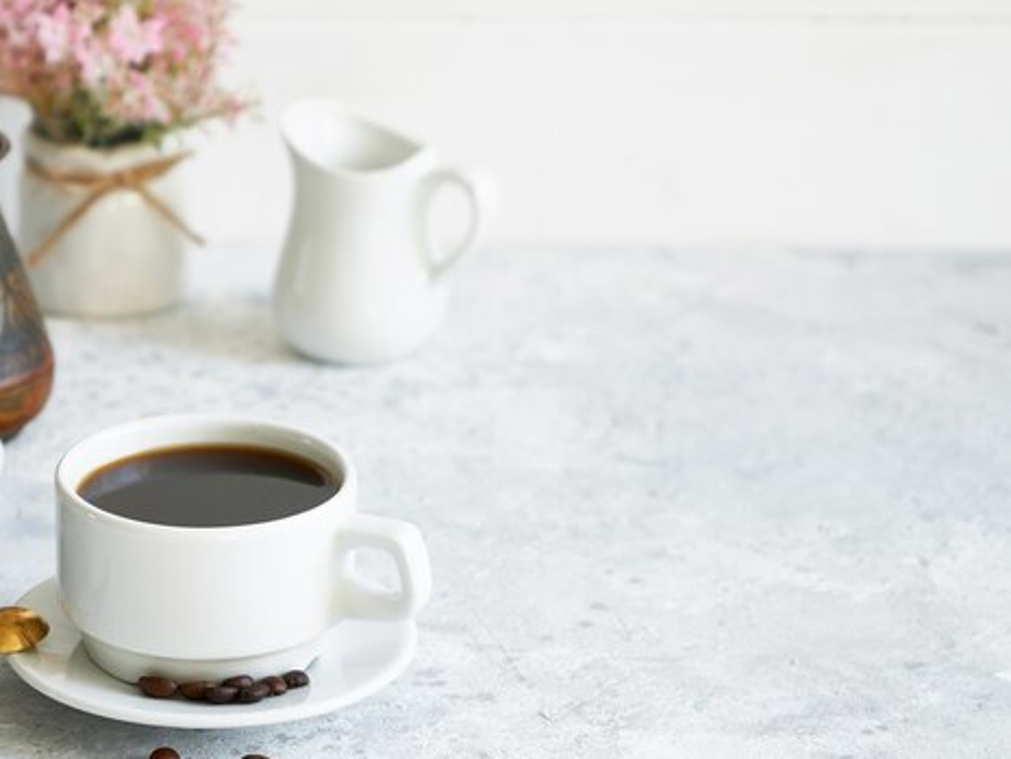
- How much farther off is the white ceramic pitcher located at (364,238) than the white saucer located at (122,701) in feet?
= 1.0
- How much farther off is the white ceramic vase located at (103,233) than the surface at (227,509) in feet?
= 1.0
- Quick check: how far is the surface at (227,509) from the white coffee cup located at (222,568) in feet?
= 0.1
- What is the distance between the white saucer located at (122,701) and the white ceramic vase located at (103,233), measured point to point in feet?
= 1.2
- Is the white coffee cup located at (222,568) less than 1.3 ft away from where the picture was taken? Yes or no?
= No.
